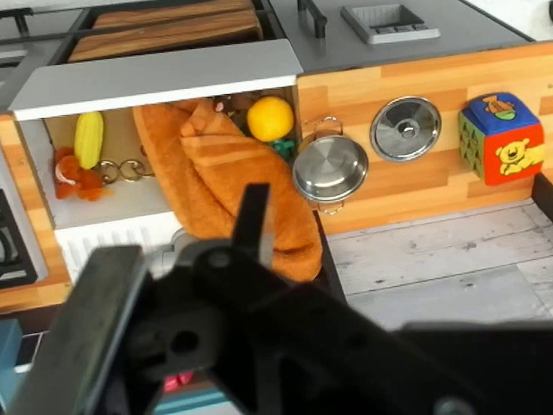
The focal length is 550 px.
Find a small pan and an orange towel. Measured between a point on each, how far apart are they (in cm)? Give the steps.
Small pan: pixel (329, 169), depth: about 69.7 cm
Orange towel: pixel (205, 160), depth: about 65.4 cm
Offset across the image: about 14.6 cm
Depth offset = 69.7 - 65.4 = 4.3 cm
Distance = sqrt(offset across the image^2 + depth offset^2) = sqrt(14.6^2 + 4.3^2) = 15.2 cm
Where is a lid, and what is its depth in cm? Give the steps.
Location: (406, 126)
Edges: (371, 129), (440, 129)
Size in the image = 440 - 371 = 69 px
Physical size: about 9.1 cm
Depth = focal length * physical size / size in the image = 550 * 9.1 / 69 = 72.5 cm
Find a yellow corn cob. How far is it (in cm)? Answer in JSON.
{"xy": [88, 137], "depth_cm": 68.3}
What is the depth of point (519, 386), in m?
0.082
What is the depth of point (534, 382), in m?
0.083
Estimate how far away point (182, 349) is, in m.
0.117
